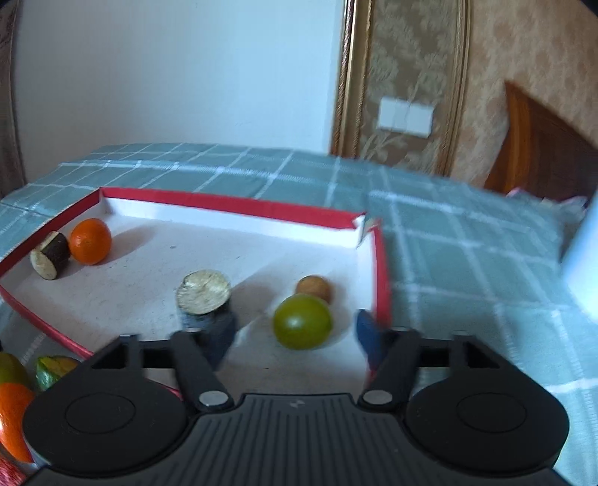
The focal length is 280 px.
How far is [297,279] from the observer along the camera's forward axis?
8.62 inches

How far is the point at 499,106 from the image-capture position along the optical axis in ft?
2.357

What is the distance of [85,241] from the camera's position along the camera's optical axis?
7.45 inches

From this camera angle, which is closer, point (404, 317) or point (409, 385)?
point (409, 385)

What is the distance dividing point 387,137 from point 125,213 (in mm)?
704

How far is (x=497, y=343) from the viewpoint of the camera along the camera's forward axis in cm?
17.1

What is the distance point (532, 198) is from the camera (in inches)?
29.16

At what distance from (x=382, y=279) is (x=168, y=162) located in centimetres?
43.4

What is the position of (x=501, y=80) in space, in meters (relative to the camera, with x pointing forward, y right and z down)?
(0.663, 0.740, -0.609)

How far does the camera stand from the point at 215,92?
0.706 metres

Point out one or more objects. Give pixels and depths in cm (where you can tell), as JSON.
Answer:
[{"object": "round green fruit", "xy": [303, 322], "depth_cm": 14.6}, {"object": "small brown fruit", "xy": [314, 288]}]

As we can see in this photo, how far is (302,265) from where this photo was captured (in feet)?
0.763

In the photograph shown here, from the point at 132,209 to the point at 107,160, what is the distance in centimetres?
30.4

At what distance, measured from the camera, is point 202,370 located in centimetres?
6.9

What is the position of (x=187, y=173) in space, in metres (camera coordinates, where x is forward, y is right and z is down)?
(0.417, -0.177, -0.123)

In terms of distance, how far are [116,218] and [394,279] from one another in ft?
1.004

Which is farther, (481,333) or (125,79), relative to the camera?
(125,79)

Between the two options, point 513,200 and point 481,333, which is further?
point 513,200
